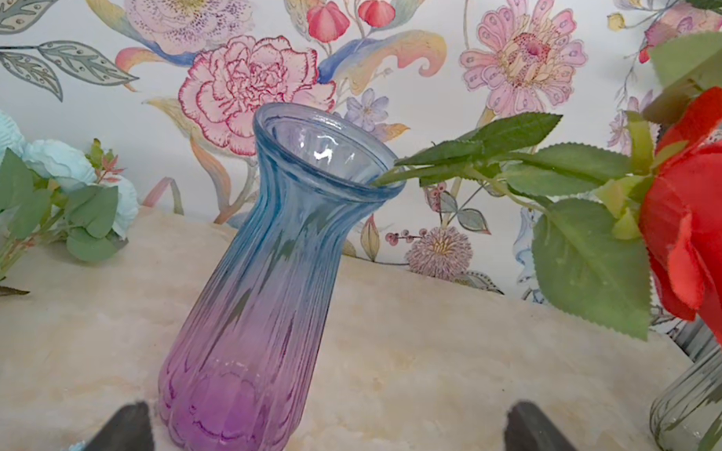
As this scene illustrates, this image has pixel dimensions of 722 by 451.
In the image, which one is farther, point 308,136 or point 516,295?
point 516,295

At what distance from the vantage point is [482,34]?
0.561m

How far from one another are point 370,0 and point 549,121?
321mm

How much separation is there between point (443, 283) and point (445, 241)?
1.99 inches

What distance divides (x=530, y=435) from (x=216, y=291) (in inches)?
11.00

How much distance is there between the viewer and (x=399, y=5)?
20.56 inches

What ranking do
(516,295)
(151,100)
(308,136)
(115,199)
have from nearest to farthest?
(308,136)
(115,199)
(151,100)
(516,295)

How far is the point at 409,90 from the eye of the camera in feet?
1.880

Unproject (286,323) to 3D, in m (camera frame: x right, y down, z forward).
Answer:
(-0.047, 0.054, 0.339)

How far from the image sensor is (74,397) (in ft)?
1.219

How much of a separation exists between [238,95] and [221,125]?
36mm

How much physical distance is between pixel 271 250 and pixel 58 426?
0.179m

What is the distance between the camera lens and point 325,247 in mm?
325

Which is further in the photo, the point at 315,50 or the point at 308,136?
the point at 315,50

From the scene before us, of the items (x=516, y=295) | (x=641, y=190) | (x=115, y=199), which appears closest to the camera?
(x=641, y=190)

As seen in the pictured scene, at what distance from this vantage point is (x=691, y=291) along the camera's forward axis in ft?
0.584

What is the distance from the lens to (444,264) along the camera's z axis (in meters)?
0.711

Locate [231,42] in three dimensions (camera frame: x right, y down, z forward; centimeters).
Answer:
(-13.0, -17.2, 50.2)

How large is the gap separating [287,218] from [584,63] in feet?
1.508

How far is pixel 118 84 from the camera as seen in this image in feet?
1.634

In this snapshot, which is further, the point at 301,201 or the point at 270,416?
the point at 270,416

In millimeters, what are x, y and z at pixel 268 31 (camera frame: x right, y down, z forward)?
(-94, -184, 505)

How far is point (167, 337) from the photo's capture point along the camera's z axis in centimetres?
44.3
